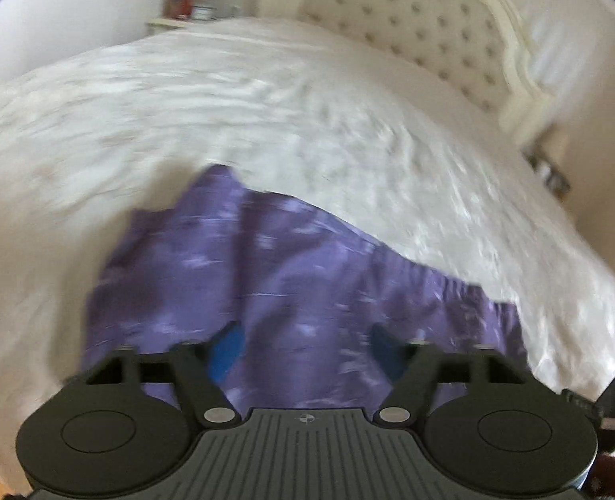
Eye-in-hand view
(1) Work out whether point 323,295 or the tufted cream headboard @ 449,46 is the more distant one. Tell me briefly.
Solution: Farther: the tufted cream headboard @ 449,46
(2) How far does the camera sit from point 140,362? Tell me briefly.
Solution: That's 0.080 metres.
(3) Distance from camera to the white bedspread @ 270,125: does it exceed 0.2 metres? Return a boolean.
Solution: True
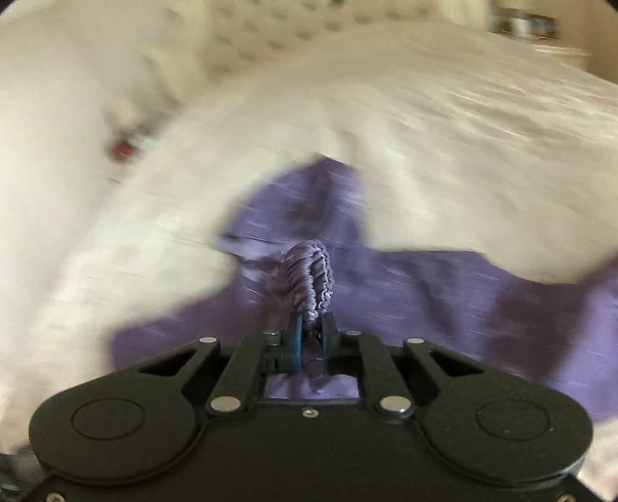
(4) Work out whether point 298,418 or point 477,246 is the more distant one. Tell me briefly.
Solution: Farther: point 477,246
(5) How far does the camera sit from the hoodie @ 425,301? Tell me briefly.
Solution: That's 0.264 metres.
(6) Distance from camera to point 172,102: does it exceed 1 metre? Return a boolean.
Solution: True
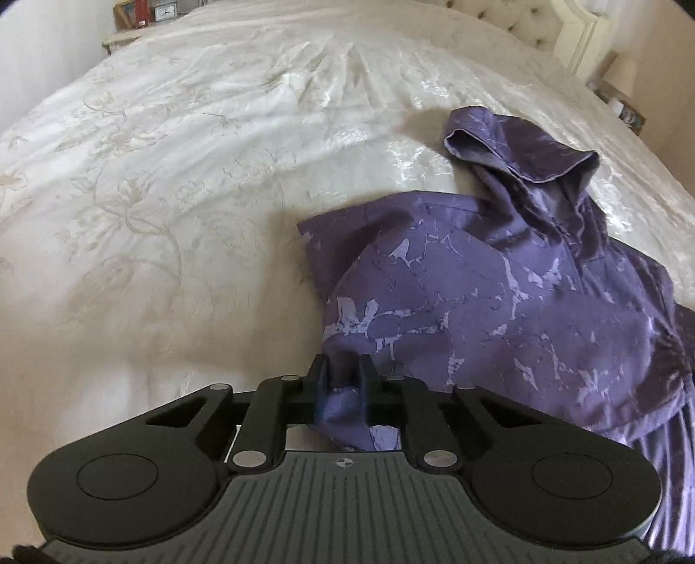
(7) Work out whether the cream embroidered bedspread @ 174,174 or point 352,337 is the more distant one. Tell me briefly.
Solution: Farther: the cream embroidered bedspread @ 174,174
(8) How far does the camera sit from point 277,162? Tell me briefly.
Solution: That's 0.268 metres.
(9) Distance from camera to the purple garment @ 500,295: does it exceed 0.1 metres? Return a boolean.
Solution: True
